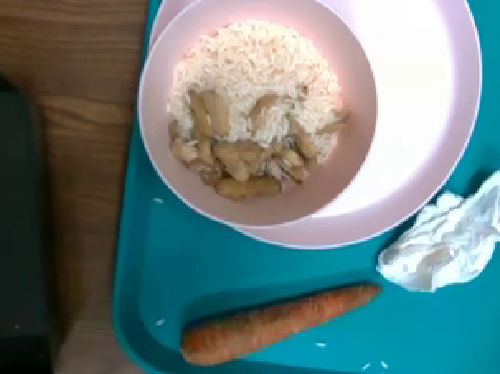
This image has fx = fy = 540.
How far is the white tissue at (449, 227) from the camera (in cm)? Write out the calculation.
Actual span ~ 4.9 cm
Opposite edges: (426, 206), (487, 262)
Apparent span = sqrt((487 - 426)**2 + (262 - 206)**2) = 83 px
Depth = focal length * actual span / apparent span = 540 * 4.9 / 83 = 31.9 cm
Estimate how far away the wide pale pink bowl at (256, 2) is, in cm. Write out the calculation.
Actual span ~ 12.0 cm
Opposite edges: (139, 106), (377, 106)
Apparent span = 377 - 139 = 238 px
Depth = focal length * actual span / apparent span = 540 * 12.0 / 238 = 27.2 cm
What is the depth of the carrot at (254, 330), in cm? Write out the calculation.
Actual span ~ 11.9 cm
Opposite edges: (181, 350), (369, 300)
Apparent span = sqrt((369 - 181)**2 + (350 - 300)**2) = 195 px
Depth = focal length * actual span / apparent span = 540 * 11.9 / 195 = 33.0 cm
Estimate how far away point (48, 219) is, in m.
0.315
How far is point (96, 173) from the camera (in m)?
0.315
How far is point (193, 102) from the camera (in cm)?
28.5
